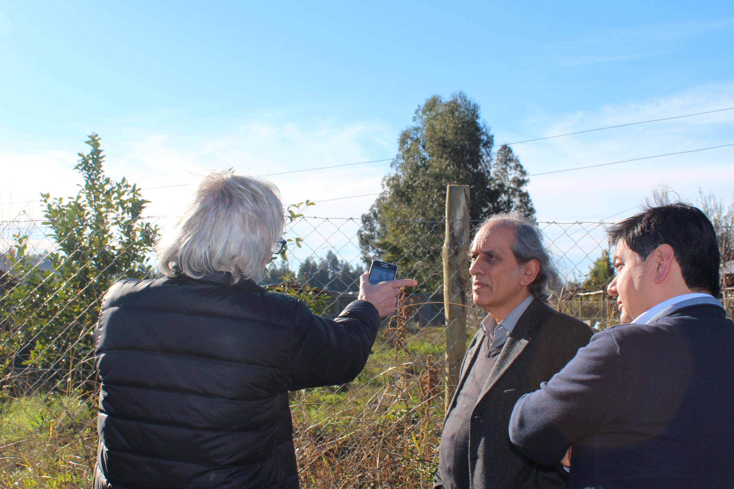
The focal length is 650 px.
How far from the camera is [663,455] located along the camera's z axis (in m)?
1.38

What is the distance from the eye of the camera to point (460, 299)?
10.2 feet

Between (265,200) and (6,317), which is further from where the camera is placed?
(6,317)

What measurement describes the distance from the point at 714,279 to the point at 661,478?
19.4 inches

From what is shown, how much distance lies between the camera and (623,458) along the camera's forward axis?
4.66 feet

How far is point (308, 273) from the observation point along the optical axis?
4023 mm

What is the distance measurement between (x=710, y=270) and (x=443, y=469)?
1160mm

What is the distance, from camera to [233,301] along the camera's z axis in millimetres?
1660

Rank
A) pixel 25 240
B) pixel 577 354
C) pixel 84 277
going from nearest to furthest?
pixel 577 354, pixel 25 240, pixel 84 277

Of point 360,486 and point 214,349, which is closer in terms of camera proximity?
point 214,349

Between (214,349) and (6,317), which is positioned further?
(6,317)

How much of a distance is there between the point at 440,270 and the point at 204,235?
2.21 meters

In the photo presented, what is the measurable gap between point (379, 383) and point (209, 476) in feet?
5.74

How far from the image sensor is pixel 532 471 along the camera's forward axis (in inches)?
78.3

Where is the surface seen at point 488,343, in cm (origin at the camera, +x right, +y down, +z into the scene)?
(44, 36, 236)

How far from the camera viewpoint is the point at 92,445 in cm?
319

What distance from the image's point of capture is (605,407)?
55.2 inches

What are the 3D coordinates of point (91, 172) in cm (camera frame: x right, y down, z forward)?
(-220, -58, 527)

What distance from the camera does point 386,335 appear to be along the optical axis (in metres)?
3.27

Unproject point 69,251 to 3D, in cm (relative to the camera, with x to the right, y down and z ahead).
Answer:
(-228, 5, 507)

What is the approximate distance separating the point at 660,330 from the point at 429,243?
16.4 meters

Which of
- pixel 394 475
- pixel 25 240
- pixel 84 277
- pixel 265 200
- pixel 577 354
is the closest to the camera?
pixel 577 354

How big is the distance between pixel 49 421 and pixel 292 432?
1.96 meters
